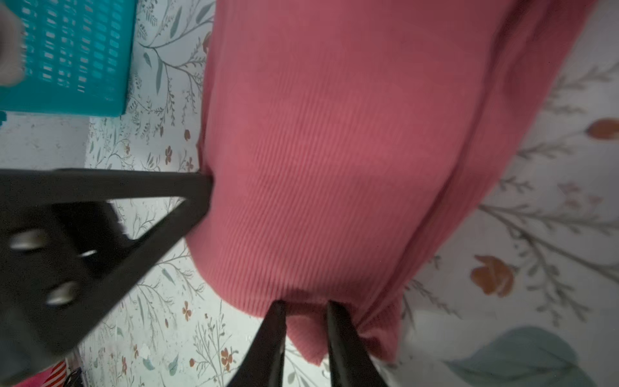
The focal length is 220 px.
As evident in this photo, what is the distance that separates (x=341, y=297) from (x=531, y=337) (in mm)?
57

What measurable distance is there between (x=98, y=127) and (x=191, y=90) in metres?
0.345

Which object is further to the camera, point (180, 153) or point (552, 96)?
point (180, 153)

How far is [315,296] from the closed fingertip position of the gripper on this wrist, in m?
0.013

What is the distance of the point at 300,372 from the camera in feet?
0.366

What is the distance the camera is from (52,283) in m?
0.071

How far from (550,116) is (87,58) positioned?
406mm

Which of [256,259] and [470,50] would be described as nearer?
[470,50]

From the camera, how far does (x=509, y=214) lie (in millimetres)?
68

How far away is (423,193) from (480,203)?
0.060 feet

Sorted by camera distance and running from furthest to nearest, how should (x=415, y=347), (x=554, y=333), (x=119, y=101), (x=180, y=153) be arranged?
(x=119, y=101), (x=180, y=153), (x=415, y=347), (x=554, y=333)

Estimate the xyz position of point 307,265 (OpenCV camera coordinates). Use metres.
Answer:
(0.000, 0.028, 0.084)

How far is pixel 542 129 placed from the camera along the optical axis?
0.212 ft

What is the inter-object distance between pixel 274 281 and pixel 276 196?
0.033m

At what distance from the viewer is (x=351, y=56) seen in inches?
2.71

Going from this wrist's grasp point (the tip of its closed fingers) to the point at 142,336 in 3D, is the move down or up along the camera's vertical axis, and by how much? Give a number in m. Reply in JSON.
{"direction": "down", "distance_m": 0.099}

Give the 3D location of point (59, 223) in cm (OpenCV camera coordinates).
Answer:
(-9.0, 1.2, 7.8)

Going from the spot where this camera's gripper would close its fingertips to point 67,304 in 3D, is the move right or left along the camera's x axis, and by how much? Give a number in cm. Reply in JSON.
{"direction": "left", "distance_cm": 8.1}

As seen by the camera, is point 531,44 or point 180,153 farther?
point 180,153

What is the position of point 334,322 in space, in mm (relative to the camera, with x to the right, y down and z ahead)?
(9, 45, 78)

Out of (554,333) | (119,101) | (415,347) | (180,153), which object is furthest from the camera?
(119,101)

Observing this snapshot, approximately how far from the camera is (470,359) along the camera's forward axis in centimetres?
7.2

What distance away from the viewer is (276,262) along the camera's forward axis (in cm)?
8.8

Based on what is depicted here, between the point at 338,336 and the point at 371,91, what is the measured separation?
0.075 m

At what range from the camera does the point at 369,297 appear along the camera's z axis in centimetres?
8.2

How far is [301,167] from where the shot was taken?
0.080m

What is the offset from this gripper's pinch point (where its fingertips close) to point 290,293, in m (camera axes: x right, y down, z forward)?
(-0.006, -0.010, -0.006)
